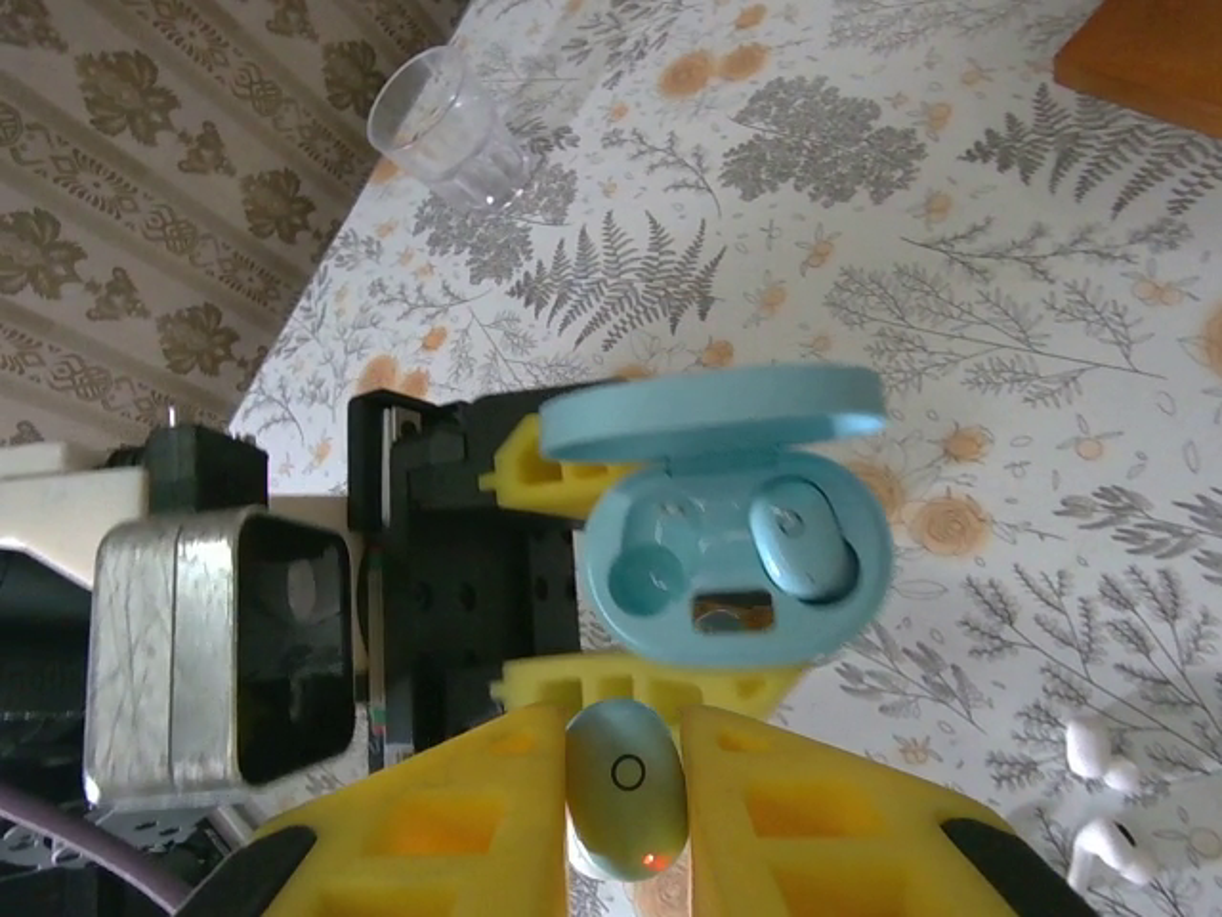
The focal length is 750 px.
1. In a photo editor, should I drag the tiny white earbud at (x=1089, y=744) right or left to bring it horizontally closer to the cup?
Left
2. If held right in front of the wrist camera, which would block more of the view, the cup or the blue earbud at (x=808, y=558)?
The cup
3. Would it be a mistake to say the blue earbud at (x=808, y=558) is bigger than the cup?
Yes
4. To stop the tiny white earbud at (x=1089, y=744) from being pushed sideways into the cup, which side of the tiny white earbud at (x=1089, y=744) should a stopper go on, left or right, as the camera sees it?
Left
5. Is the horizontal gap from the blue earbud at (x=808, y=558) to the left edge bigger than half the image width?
Yes
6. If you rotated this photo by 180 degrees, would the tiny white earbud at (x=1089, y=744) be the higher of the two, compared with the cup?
Yes
